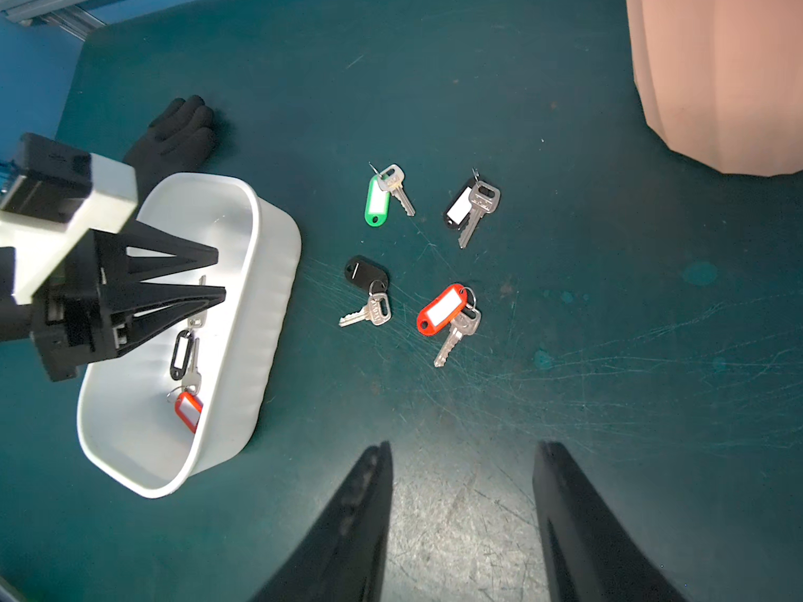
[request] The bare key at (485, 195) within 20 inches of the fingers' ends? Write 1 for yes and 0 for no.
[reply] 1
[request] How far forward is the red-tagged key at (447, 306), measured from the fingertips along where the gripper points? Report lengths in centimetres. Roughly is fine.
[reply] ~18 centimetres
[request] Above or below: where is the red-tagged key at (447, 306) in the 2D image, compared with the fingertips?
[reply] Above
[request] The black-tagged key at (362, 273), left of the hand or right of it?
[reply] Left
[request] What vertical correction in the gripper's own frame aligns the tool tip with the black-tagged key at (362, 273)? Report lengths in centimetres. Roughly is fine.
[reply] Down: 6 centimetres
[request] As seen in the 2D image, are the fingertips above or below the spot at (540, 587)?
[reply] Above
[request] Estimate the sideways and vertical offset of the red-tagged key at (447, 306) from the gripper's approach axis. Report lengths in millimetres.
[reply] Left: 13 millimetres, then down: 62 millimetres
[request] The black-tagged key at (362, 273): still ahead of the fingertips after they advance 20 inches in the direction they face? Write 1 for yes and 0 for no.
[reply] 0
